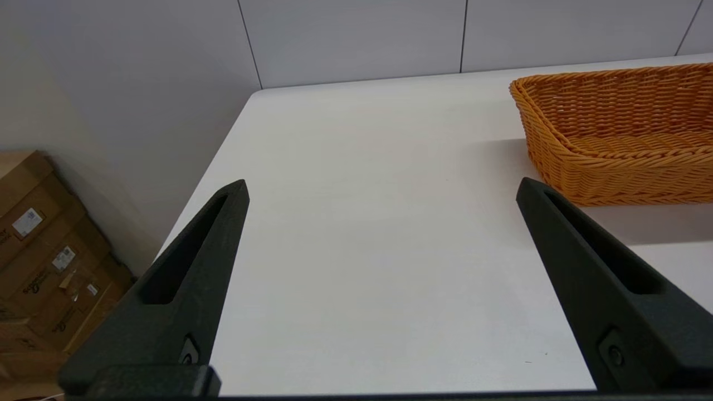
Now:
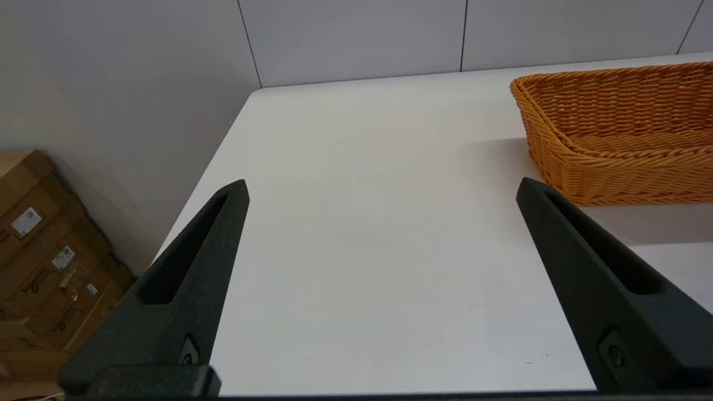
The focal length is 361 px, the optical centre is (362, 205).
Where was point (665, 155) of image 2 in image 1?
[663, 155]
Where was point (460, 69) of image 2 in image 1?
[460, 70]
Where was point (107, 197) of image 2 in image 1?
[107, 198]
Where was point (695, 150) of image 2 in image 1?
[693, 151]
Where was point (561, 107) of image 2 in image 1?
[560, 108]
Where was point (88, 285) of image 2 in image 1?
[88, 285]
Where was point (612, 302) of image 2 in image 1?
on the gripper
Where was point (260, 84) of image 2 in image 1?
[261, 85]
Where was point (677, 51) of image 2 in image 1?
[676, 52]
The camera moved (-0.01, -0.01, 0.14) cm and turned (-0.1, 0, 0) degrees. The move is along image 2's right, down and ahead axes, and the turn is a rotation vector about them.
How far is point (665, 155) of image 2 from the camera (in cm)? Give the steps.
In image 1: (663, 155)
Lens distortion: small
With the camera's turn undone = (663, 155) rotated by (0.1, 0, 0) degrees = (663, 154)
Disparity in x = 663 - 665 = -2 px, too small to triangulate
Depth ~ 32.8 cm
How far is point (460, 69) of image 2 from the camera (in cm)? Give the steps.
In image 1: (460, 70)
Lens distortion: small
With the camera's turn undone = (460, 70) rotated by (0.1, 0, 0) degrees = (460, 69)
Disparity in x = 460 - 460 = 0 px, too small to triangulate
Depth ~ 69.8 cm
